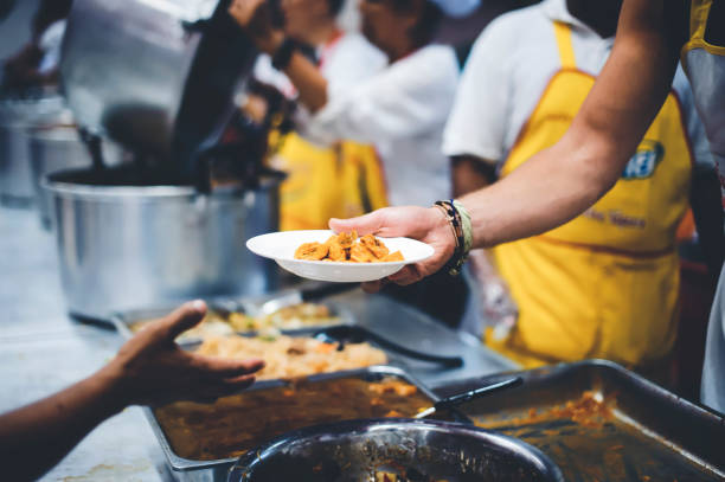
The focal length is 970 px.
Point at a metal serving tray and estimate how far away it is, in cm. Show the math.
Position in the image: (222, 306)
Endpoints: (110, 317), (352, 315)
Apparent size = √((352 − 110)² + (317 − 315)²) = 242 px
Physical size ≈ 42.5 cm
Depth = focal length × physical size / apparent size = 970 × 42.5 / 242 = 170.4 cm
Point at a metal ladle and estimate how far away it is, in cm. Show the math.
Position in the image: (470, 396)
Endpoints: (414, 417), (521, 378)
Apparent size = √((521 − 414)² + (417 − 378)²) = 114 px
Physical size ≈ 14.8 cm
Depth = focal length × physical size / apparent size = 970 × 14.8 / 114 = 125.9 cm
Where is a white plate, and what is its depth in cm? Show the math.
Position in the image: (327, 268)
Endpoints: (246, 246), (429, 256)
Apparent size = √((429 − 246)² + (256 − 246)²) = 183 px
Physical size ≈ 20.8 cm
Depth = focal length × physical size / apparent size = 970 × 20.8 / 183 = 110.3 cm
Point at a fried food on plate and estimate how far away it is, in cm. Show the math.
Position in the image: (348, 250)
Endpoints: (296, 249), (402, 254)
Apparent size = √((402 − 296)² + (254 − 249)²) = 106 px
Physical size ≈ 12.2 cm
Depth = focal length × physical size / apparent size = 970 × 12.2 / 106 = 111.6 cm
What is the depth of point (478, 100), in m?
1.757
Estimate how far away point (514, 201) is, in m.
1.296
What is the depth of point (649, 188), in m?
1.623
